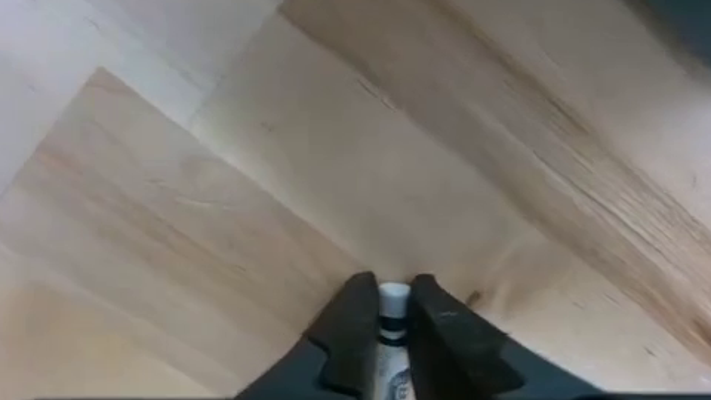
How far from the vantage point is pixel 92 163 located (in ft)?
0.319

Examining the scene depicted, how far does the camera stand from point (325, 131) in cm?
10.3

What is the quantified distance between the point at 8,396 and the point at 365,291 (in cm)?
8.1

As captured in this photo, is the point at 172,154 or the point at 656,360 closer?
the point at 172,154

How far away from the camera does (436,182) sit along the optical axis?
4.26 inches

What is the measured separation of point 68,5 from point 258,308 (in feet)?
0.234

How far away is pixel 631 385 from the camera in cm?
12.3

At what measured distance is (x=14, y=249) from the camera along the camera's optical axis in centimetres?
9.7

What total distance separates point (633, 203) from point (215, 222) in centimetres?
9.8

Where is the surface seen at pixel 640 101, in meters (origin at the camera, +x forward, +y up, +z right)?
(0.112, 0.023, 0.066)

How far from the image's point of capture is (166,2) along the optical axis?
96 millimetres

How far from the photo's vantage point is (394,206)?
0.108 m

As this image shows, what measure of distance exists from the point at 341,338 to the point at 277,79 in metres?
0.055

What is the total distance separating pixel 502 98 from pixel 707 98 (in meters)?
0.051

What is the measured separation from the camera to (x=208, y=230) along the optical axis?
0.336ft

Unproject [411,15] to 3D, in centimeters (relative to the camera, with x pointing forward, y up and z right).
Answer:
(10.3, 3.9, 1.2)

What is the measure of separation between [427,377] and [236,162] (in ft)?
0.188

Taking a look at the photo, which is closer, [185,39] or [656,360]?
[185,39]

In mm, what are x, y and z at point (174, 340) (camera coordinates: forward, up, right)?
(104, -31, -40)

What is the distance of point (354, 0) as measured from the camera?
10.1 cm

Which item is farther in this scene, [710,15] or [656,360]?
[656,360]
